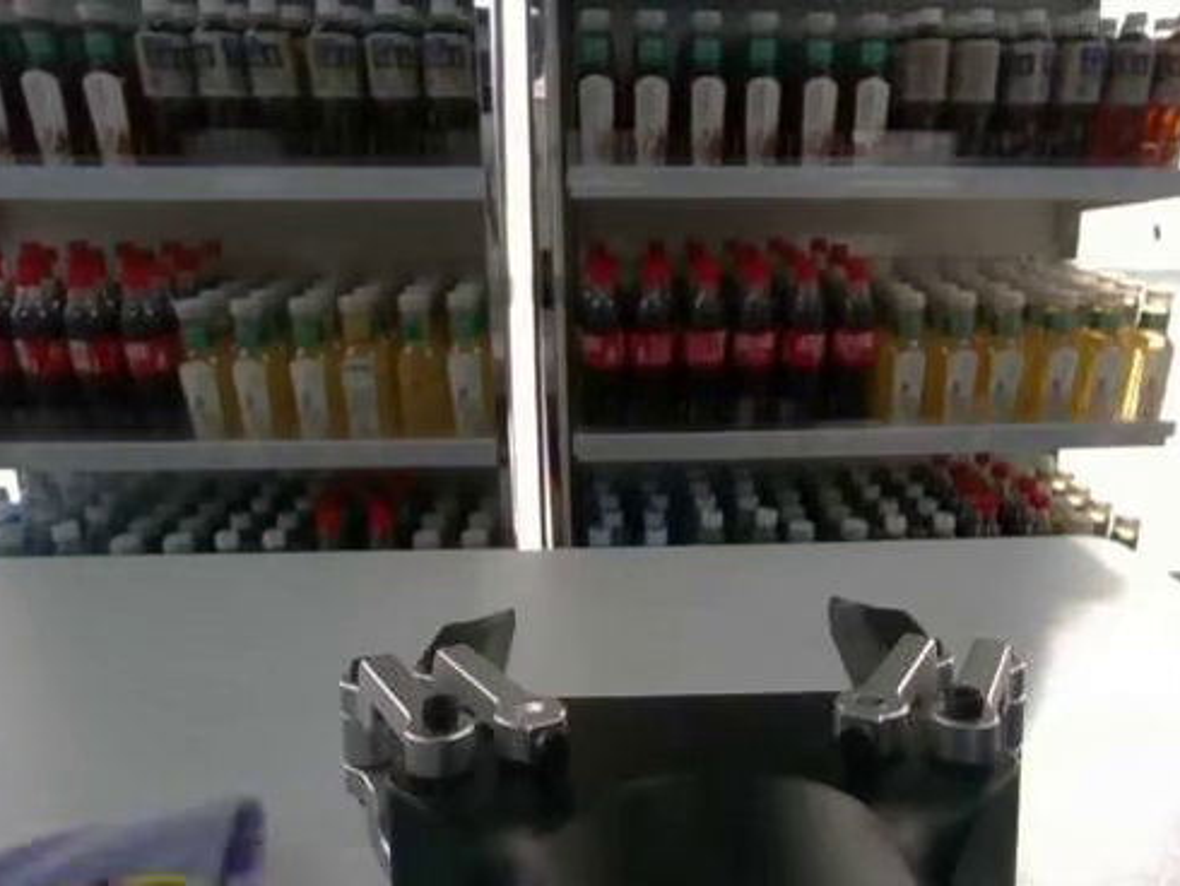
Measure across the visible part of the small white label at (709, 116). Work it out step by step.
Actual size ≈ 10.8 cm
Edges: (709, 78), (709, 164)
Size in the image = 164 − 78 = 86 px
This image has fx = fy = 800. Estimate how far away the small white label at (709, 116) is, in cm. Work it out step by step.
Distance = focal length × actual size / size in the image = 800 × 10.8 / 86 = 100.5 cm
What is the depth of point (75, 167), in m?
0.999
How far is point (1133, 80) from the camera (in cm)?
106.9
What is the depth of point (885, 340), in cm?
112.8
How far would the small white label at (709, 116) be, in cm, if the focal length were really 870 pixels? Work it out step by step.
Distance = focal length × actual size / size in the image = 870 × 10.8 / 86 = 109.3 cm
